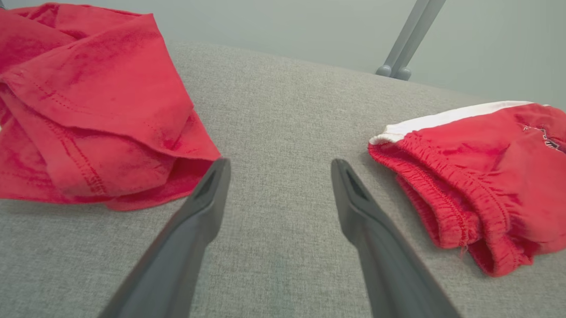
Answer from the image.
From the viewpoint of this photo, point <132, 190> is 0.13 m away.
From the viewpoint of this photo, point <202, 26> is 0.58 m away.
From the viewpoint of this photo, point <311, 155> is 0.21 m away.
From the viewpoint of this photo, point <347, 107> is 0.27 m away.
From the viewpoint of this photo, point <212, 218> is 0.08 m away.
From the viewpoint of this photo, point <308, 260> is 0.16 m away.
